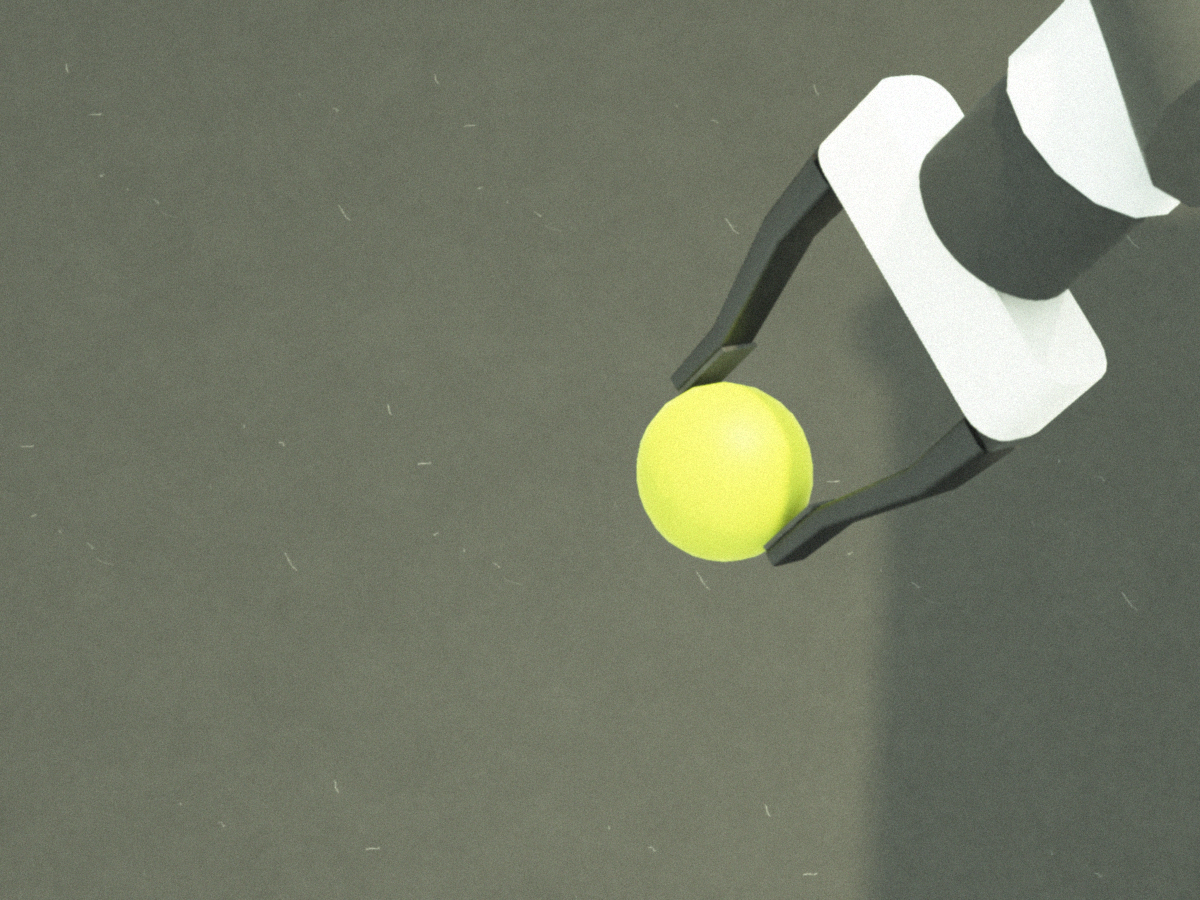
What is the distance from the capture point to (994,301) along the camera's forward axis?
929 mm

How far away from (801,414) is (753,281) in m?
1.233

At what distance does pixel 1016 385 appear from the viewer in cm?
92.9

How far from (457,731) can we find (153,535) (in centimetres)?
29.3

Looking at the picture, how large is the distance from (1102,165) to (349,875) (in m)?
1.321

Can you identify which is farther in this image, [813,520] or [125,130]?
[125,130]

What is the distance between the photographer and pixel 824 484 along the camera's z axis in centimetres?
221.7

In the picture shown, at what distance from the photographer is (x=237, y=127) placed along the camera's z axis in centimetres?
241.7

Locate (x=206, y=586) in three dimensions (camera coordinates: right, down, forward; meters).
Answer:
(-0.299, 0.104, 2.216)

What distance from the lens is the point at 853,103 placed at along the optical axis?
7.812 ft

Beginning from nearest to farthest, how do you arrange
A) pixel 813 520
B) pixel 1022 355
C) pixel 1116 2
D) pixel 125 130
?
pixel 1116 2 < pixel 1022 355 < pixel 813 520 < pixel 125 130

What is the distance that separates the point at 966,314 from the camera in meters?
0.939

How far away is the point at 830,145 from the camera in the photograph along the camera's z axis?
3.194ft

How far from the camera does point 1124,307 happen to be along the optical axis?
89.39 inches

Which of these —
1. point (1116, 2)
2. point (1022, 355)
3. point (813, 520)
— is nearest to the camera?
point (1116, 2)

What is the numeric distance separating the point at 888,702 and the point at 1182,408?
1.089ft

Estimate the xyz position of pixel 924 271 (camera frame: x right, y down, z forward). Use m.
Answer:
(0.105, -0.058, 0.949)

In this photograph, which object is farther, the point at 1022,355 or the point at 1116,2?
the point at 1022,355

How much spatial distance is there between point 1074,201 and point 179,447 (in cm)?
146.2

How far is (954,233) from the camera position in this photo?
0.921m

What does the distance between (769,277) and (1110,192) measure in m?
0.167

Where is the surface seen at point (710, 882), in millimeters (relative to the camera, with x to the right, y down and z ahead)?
(78, 307, 2073)
